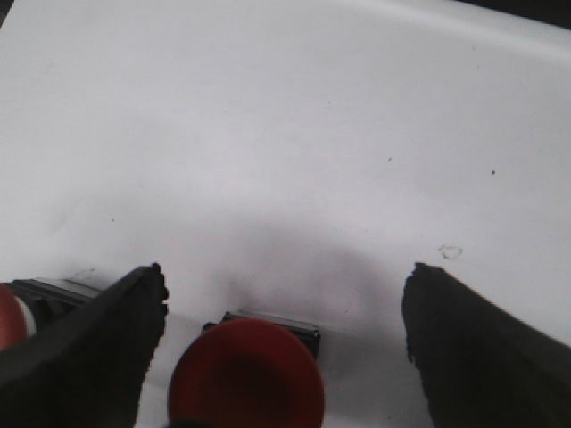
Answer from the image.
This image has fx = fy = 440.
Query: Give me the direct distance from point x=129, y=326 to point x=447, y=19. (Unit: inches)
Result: 7.6
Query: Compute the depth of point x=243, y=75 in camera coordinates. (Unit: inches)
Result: 8.1
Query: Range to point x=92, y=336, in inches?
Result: 3.2
